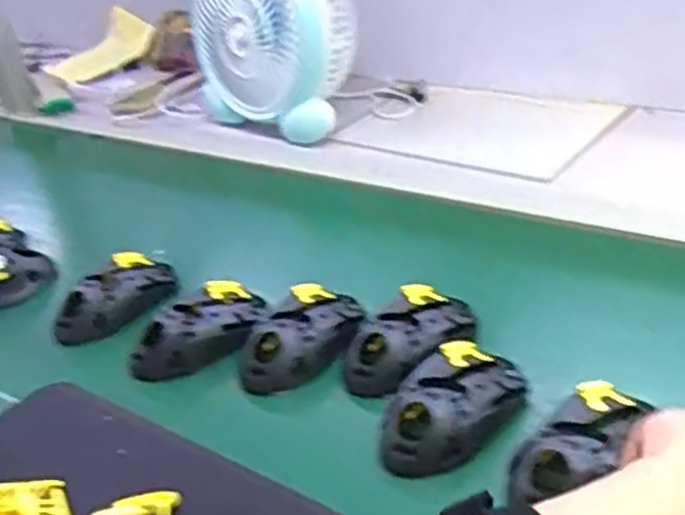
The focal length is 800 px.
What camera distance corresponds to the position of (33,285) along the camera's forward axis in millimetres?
782

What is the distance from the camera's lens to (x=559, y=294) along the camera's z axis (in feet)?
2.67

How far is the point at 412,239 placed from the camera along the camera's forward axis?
35.66 inches

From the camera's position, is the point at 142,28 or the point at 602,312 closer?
the point at 602,312

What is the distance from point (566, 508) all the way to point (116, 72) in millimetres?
1248

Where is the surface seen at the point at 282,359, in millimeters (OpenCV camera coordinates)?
(-44, 75, 599)

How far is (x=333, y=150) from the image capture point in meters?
0.98

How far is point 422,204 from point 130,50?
28.71 inches

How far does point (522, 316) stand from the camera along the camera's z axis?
84.2 cm

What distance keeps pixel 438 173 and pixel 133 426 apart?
44.6 centimetres

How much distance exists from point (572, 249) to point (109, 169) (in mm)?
647

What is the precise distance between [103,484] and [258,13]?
0.62m

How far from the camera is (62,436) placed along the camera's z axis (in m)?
0.57

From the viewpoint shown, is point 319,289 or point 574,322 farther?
point 574,322

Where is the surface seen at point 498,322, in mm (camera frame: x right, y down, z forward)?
(169, 70, 862)

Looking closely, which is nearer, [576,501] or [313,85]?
[576,501]

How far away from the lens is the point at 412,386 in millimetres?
528

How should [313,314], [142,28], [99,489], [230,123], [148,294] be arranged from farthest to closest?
[142,28] → [230,123] → [148,294] → [313,314] → [99,489]

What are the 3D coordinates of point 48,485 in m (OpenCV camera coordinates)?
(-0.190, 0.148, 0.531)

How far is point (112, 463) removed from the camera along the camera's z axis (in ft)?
1.79

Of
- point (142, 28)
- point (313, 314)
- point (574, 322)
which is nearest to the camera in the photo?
point (313, 314)

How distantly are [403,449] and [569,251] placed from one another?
36.5 centimetres

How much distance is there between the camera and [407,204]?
902 millimetres
